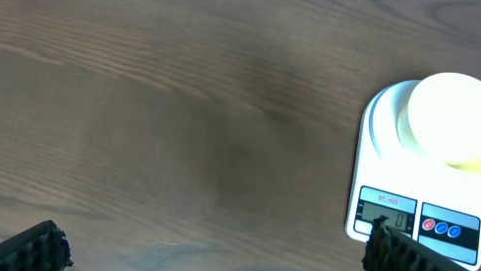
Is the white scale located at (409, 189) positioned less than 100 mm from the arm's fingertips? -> No.
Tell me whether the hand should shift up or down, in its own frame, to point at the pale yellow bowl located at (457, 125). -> The gripper should go down.
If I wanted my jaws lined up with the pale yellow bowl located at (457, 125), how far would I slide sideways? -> It's 289 mm to the right.
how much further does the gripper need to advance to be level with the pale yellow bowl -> It's 277 mm.
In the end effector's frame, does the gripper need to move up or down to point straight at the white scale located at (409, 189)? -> Shift down.
